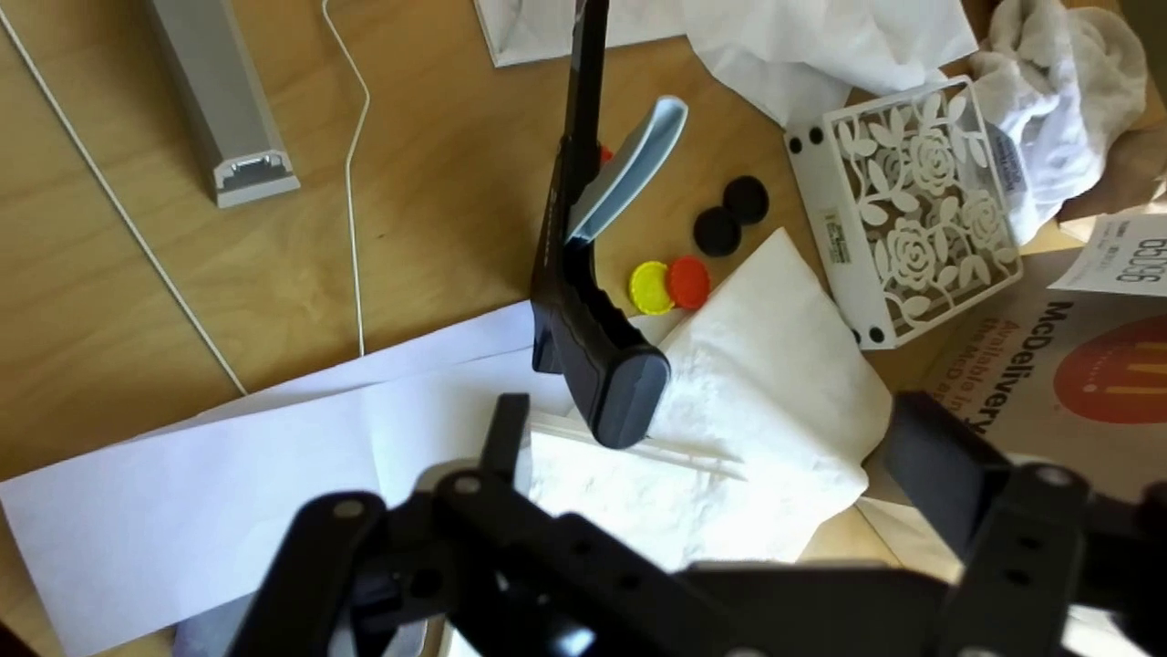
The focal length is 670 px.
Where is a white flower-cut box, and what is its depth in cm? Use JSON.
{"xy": [893, 162], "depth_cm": 43.9}
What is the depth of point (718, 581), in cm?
9.4
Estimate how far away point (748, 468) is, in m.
0.404
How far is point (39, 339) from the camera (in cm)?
27.8
